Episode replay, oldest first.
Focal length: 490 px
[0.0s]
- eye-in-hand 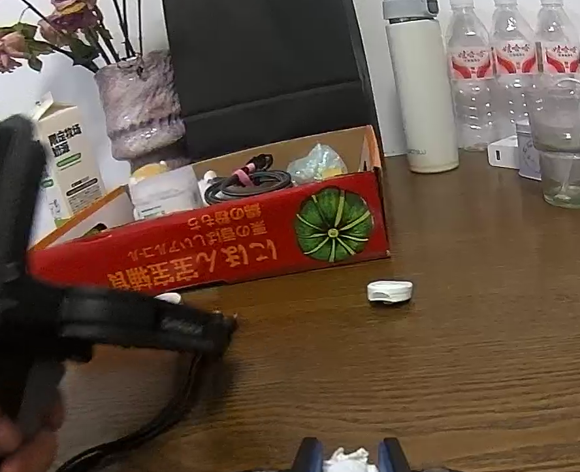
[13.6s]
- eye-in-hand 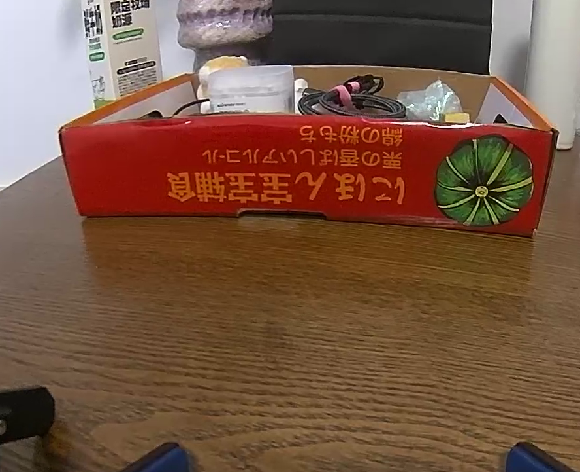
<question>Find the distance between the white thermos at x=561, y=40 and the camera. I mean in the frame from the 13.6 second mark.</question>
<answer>0.412 m</answer>
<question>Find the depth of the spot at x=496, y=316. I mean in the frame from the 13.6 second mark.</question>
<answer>0.210 m</answer>
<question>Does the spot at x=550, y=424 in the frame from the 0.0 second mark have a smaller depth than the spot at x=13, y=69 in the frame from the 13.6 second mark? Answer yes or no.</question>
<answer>yes</answer>
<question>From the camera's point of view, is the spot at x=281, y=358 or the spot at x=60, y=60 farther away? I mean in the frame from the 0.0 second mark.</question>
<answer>the spot at x=60, y=60</answer>
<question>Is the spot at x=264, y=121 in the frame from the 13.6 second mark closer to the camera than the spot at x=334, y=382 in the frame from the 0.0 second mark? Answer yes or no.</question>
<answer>no</answer>
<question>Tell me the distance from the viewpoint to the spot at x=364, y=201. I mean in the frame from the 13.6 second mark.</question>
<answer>0.292 m</answer>
